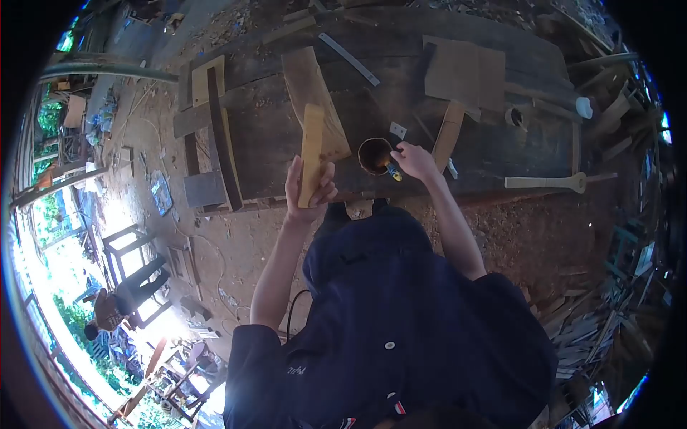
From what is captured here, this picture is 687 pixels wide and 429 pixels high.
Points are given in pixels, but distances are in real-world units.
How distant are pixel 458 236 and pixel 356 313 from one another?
278mm

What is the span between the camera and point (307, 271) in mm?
564

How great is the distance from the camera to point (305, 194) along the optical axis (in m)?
0.431

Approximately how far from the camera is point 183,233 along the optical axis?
177.8 centimetres

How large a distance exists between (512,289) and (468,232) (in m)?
0.175

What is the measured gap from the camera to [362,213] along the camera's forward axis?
1.504 m

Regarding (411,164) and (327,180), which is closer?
(327,180)

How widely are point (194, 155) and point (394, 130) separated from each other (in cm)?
97.0

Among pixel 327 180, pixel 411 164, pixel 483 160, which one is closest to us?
pixel 327 180

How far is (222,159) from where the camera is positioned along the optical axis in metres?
0.770

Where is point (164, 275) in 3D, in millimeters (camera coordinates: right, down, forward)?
(-2225, 665, 1983)

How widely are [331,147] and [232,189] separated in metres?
0.440

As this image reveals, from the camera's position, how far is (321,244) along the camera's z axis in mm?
601

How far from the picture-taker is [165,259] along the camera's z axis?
1904mm

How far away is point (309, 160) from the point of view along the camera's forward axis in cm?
42.5

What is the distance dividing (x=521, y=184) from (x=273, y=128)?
44.85 inches

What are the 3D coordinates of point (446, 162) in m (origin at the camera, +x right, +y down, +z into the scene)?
(0.379, -0.221, 0.735)

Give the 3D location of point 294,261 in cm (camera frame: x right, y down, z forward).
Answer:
(-10.9, 8.6, 46.9)

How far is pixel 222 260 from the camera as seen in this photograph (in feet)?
5.893

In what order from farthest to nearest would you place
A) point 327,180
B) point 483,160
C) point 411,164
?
point 483,160 > point 411,164 > point 327,180

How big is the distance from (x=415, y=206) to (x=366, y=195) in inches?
30.38
